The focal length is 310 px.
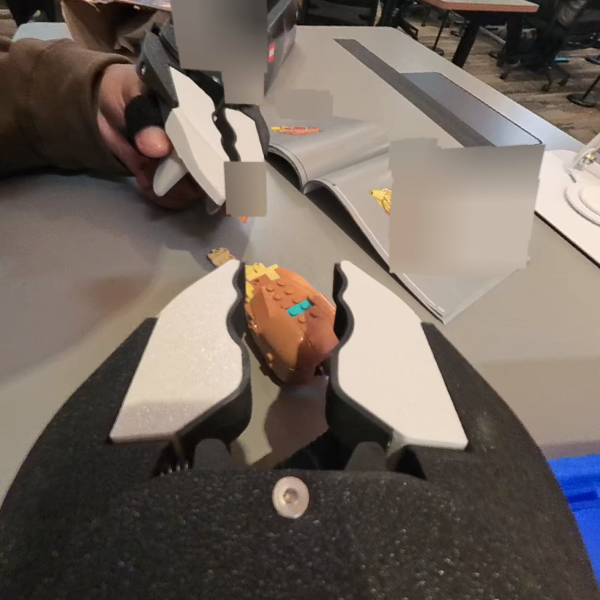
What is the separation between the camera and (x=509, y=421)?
0.070 m

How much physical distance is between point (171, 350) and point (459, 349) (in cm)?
20.7

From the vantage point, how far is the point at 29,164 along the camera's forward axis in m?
0.269

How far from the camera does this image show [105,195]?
0.898 ft

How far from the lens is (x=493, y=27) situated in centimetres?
391.7

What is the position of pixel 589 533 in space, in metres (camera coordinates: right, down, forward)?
(0.149, 0.119, 0.170)

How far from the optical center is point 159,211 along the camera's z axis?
0.270m

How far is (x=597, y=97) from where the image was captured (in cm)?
291.9

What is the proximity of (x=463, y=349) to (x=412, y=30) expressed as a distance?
4601mm

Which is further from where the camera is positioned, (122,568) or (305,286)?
(305,286)

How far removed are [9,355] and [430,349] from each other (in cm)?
23.7

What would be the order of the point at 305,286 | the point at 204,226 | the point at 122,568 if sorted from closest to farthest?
the point at 122,568 < the point at 305,286 < the point at 204,226

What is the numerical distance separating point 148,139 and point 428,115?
0.429m

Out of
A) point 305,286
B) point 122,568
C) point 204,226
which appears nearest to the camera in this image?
point 122,568

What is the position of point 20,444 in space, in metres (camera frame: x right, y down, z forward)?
(-0.147, 0.075, 0.161)

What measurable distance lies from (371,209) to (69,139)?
26.3cm

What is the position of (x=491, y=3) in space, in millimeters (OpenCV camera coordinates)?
(1121, -1738, 1717)

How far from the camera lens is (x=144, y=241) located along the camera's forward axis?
9.77 inches

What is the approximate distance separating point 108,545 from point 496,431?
2.88 inches

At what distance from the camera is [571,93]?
9.560ft

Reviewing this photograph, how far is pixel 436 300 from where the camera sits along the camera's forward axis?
245 millimetres

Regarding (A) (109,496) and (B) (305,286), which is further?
(B) (305,286)
